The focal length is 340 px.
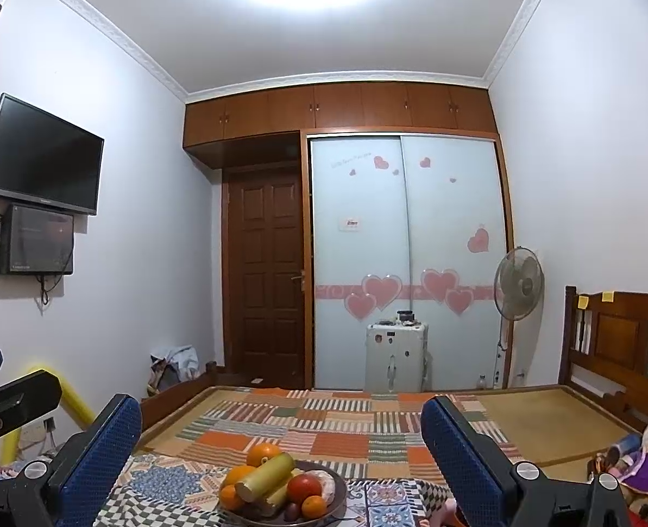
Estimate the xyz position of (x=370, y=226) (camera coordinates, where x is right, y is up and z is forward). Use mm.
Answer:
(340, 272, 2424)

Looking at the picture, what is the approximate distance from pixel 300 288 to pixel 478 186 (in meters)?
1.773

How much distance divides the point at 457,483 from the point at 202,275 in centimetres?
306.8

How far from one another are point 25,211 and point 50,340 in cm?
61.9

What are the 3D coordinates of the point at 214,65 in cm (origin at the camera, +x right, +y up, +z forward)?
(-78.2, 157.8, 220.0)

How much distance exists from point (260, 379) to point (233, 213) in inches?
63.77

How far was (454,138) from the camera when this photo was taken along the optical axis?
2.374 metres

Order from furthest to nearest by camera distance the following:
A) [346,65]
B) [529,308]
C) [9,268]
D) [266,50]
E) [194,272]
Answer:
[194,272]
[346,65]
[266,50]
[529,308]
[9,268]

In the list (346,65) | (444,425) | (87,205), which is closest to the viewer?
(444,425)

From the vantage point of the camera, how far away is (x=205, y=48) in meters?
1.972

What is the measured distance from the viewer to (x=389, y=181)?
7.950ft

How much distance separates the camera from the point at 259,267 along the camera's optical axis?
3102mm

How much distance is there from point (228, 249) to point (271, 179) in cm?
80.3

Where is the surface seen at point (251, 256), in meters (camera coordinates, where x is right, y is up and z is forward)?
(-0.681, 0.069, 3.120)

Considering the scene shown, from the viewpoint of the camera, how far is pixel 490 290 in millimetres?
2263

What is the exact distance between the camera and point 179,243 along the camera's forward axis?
252.7 centimetres

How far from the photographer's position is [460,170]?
235.3 centimetres

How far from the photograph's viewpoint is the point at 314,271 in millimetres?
2454

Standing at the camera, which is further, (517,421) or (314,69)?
(314,69)

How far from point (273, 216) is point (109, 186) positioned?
65.29 inches

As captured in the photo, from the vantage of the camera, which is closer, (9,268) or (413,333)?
(9,268)

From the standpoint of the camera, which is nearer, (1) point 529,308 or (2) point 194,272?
(1) point 529,308

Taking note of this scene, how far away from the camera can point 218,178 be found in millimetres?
3217
